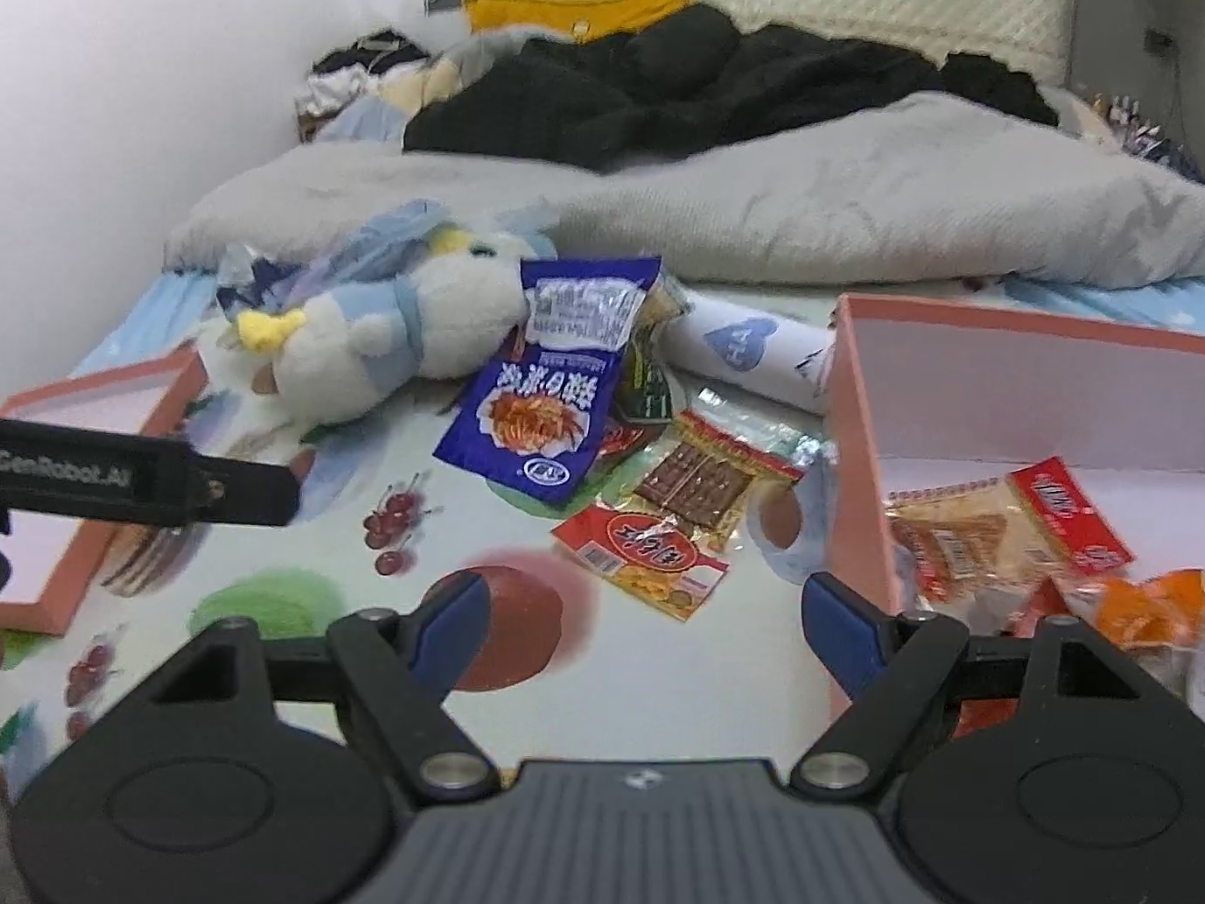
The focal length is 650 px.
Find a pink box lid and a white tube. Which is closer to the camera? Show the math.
Pink box lid: at (101, 390), depth ≈ 51.0 cm
White tube: at (742, 347), depth ≈ 44.4 cm
Comparison: 44.4 < 51.0
Closer to the camera: white tube
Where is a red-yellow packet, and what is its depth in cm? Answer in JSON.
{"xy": [646, 557], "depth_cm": 36.1}
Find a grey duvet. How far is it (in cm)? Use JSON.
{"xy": [812, 194], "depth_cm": 59.6}
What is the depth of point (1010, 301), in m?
0.559
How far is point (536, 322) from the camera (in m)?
0.455
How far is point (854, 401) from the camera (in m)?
0.286
